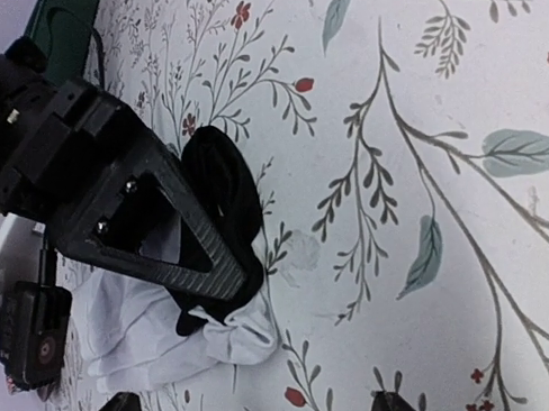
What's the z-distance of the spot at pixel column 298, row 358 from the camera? About 14.6 centimetres from the camera.
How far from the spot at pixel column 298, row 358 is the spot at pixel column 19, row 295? I get 13.2 centimetres.
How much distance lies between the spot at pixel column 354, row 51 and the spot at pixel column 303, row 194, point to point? 6.3 centimetres or so.
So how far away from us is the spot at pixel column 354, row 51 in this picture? Roughly 14.4 centimetres from the viewpoint.
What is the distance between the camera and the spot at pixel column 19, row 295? It's roughly 15.0 centimetres from the lens.
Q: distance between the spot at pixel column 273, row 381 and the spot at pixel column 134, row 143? approx 11.8 centimetres
